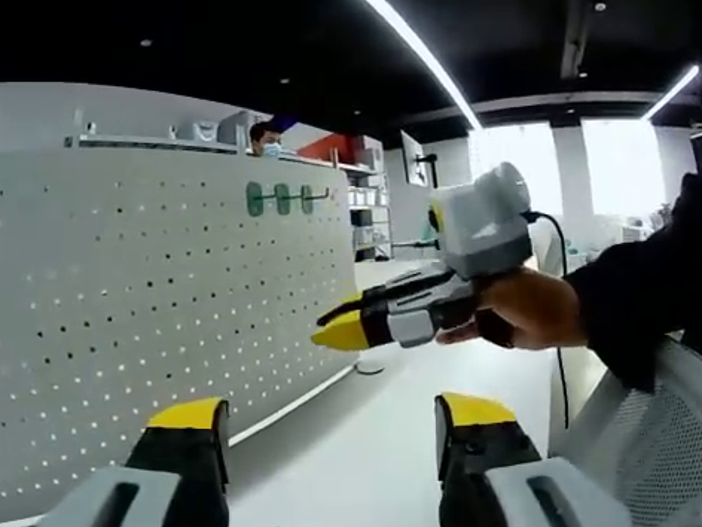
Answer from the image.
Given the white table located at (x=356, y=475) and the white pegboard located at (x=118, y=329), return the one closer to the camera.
the white pegboard
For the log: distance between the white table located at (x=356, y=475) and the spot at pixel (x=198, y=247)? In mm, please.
309 mm
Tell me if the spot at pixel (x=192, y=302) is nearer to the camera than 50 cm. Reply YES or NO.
YES
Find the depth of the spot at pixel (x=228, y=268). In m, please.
0.36 m
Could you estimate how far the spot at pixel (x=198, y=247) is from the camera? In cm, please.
32 cm
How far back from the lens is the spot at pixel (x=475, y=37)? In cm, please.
260 cm
